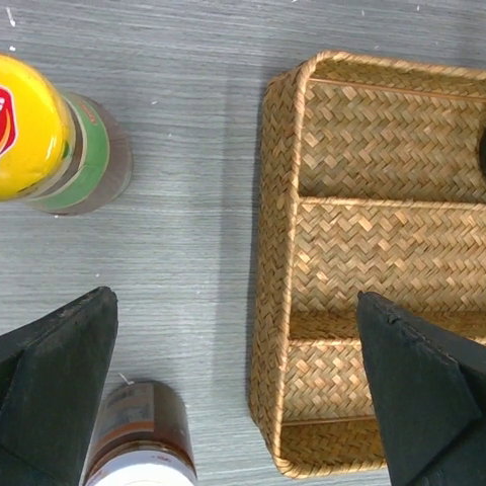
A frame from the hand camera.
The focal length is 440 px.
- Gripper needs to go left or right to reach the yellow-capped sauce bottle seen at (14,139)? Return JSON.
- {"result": "left"}
